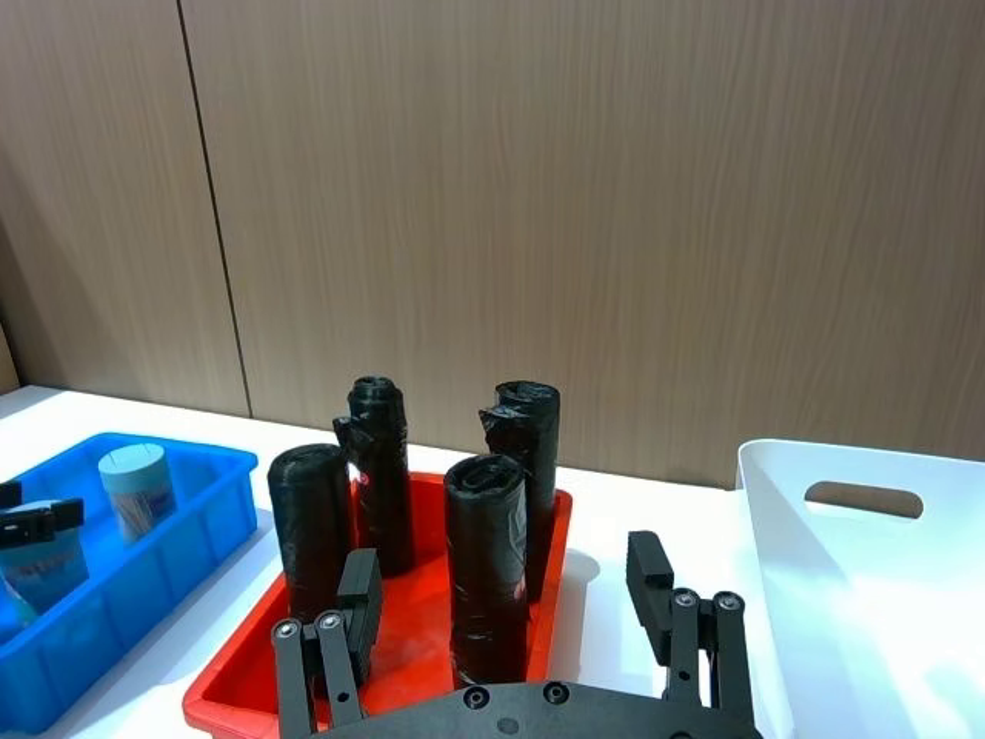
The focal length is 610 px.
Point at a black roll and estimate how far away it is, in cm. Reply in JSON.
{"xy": [484, 485], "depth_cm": 31.9}
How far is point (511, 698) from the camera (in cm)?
10.7
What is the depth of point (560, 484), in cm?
62.5
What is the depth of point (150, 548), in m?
0.42
